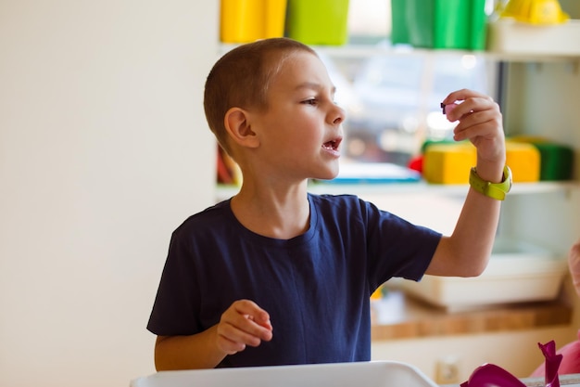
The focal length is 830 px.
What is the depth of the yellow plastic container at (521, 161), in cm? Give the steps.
Endpoints: (523, 142), (523, 182)
Real span ≈ 12.5 cm
Apparent span = 182 - 142 = 40 px
Distance from the camera = focal length · real span / apparent span = 830 · 12.5 / 40 = 259.4 cm
